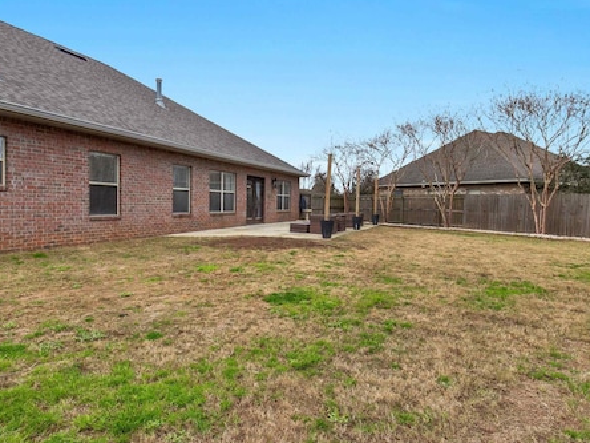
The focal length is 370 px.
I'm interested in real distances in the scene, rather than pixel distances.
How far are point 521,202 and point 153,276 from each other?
15.3 meters

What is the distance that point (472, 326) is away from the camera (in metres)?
3.57

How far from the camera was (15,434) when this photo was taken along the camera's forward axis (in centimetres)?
186

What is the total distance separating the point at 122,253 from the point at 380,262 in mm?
5103

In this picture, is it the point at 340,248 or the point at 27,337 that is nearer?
the point at 27,337

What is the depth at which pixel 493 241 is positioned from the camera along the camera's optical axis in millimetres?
11850

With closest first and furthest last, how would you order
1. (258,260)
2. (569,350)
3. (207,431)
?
(207,431) → (569,350) → (258,260)

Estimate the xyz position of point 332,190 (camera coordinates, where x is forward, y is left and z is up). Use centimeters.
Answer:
(2682, -277, 221)

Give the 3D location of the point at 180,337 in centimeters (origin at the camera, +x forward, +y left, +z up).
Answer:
(318, 96, -97)

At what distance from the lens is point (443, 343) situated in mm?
3116

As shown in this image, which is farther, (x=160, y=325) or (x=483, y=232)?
(x=483, y=232)

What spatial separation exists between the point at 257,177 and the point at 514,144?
10884mm

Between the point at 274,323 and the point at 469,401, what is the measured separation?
180 cm

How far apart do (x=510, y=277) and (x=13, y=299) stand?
22.3ft

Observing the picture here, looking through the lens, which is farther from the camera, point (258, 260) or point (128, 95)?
point (128, 95)

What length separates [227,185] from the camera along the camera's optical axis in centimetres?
1431

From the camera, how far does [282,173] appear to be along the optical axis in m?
18.2

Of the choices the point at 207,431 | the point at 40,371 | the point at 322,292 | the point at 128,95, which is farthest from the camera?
the point at 128,95

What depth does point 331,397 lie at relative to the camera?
2.26 meters

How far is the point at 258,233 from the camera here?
12119 mm

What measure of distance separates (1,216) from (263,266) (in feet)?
16.8

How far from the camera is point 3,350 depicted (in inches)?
112

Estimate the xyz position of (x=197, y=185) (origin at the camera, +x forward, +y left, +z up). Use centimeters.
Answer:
(1245, 321, 119)
